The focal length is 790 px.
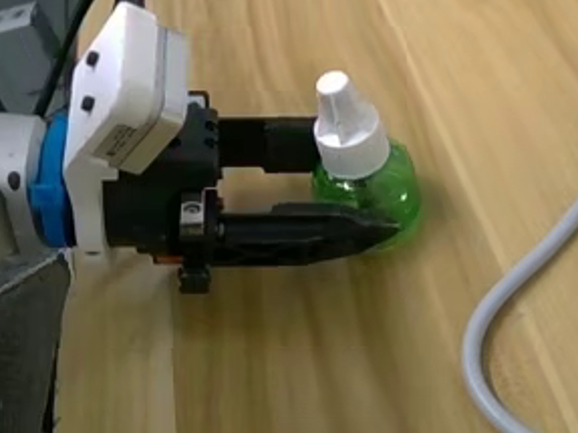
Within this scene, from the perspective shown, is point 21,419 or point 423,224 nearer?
point 21,419

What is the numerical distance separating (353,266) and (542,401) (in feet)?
0.310

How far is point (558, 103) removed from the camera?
1.163ft

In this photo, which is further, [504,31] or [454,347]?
[504,31]

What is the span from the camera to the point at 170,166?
295 millimetres

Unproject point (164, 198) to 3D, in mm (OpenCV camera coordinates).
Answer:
(-47, -7, 299)

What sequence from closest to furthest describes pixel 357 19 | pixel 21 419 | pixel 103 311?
pixel 21 419, pixel 103 311, pixel 357 19

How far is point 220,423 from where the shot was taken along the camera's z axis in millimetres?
301

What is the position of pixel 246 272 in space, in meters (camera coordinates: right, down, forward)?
(-0.018, 0.025, 0.345)

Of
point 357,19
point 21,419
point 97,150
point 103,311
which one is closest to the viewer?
point 21,419

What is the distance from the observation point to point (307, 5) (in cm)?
47.3

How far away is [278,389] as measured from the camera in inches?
11.97

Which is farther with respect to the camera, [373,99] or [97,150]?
[373,99]

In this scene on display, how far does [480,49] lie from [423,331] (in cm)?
16.5

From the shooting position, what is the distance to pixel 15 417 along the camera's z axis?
0.083m

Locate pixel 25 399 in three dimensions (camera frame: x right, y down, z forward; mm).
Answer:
(-29, 20, 86)

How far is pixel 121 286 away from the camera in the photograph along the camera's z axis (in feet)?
1.181

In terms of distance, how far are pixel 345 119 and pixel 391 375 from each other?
0.327 ft

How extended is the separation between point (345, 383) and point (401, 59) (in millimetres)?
186

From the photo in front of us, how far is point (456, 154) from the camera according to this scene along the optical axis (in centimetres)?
35.4

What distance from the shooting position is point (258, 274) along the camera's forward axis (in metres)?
0.343

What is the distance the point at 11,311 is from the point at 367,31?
0.378 m

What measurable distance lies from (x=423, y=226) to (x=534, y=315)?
62mm
